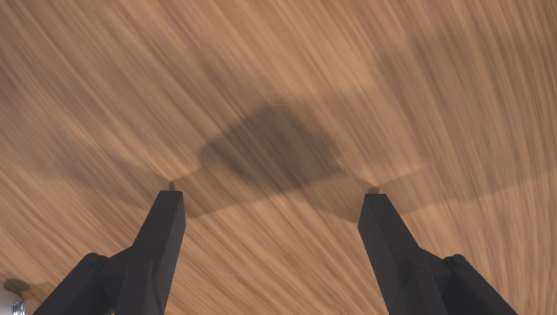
Which lies at a shorter distance from the camera: the bulb located at (x=7, y=312) or the spot at pixel (x=531, y=283)?
The bulb located at (x=7, y=312).
From where this photo was taken, how far away is the spot at pixel (x=148, y=30)? In inches, please.
Roughly 4.1 inches.
The spot at pixel (x=21, y=125) is how far from the camera? In inches, please.
Roughly 4.6 inches.
How far are the bulb located at (x=7, y=312) and the spot at pixel (x=21, y=125) from each other? In inches, please.
Roughly 4.7 inches.
